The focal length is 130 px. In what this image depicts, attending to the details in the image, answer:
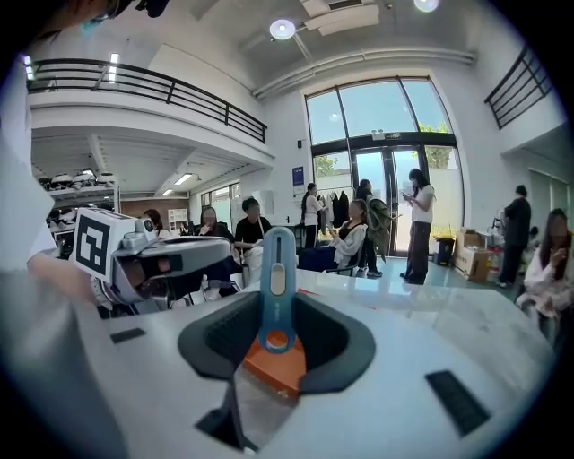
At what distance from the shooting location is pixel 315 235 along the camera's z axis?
8.990 ft

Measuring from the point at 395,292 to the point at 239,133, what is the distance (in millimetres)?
3370

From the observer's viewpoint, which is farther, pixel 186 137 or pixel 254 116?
pixel 254 116

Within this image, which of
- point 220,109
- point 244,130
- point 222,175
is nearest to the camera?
point 220,109

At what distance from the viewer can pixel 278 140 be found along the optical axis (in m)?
3.28

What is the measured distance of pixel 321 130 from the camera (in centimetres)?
294.2

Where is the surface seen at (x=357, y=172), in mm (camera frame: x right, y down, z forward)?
(1718, -1260, 2692)

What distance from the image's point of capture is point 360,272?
2.13m

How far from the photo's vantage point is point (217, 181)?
15.196 ft

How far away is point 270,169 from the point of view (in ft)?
11.61

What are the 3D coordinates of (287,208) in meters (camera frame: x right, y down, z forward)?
(0.159, -0.509, 3.416)

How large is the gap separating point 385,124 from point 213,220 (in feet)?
12.78

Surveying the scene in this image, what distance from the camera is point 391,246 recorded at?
2.49m

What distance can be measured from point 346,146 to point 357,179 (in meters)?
0.82

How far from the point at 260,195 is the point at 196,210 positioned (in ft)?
11.81

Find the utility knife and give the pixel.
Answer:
(276, 270)

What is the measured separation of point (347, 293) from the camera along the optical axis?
476 mm

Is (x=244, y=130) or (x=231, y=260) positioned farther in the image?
(x=244, y=130)
